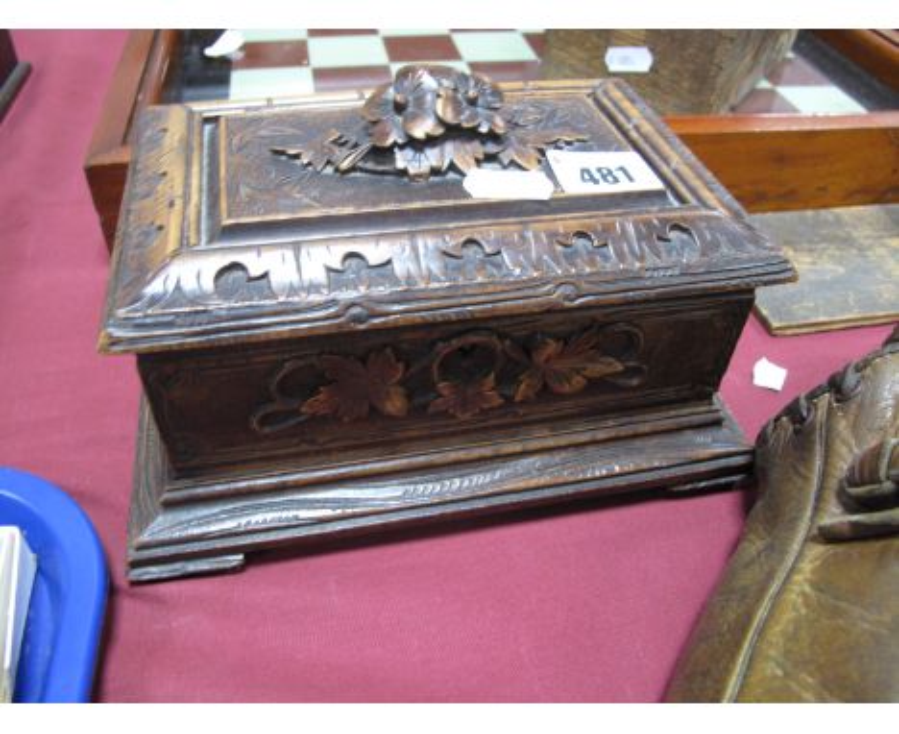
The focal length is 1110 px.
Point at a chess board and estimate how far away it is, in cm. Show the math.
Location: (435, 47)
Endpoints: (187, 58), (861, 104)
Apparent size = √((861 − 187)² + (104 − 58)²) = 676 px
Physical size ≈ 41.1 cm
Depth = focal length × physical size ÷ apparent size = 1110 × 41.1 ÷ 676 = 67.5 cm
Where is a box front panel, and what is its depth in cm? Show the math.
Location: (433, 381)
Endpoints: (156, 421), (732, 346)
Apparent size = √((732 − 156)² + (421 − 346)²) = 581 px
Physical size ≈ 20.3 cm
Depth = focal length × physical size ÷ apparent size = 1110 × 20.3 ÷ 581 = 38.8 cm
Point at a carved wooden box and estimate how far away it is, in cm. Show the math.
Location: (417, 318)
Endpoints: (106, 346), (786, 271)
Apparent size = √((786 − 106)² + (346 − 271)²) = 684 px
Physical size ≈ 23.9 cm
Depth = focal length × physical size ÷ apparent size = 1110 × 23.9 ÷ 684 = 38.8 cm
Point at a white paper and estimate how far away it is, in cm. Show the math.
Location: (602, 171)
Endpoints: (550, 164), (663, 185)
Apparent size = √((663 − 550)² + (185 − 164)²) = 115 px
Physical size ≈ 4.2 cm
Depth = focal length × physical size ÷ apparent size = 1110 × 4.2 ÷ 115 = 40.5 cm
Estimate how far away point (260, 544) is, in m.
0.395
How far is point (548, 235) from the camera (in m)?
0.374
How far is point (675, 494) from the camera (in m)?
0.434
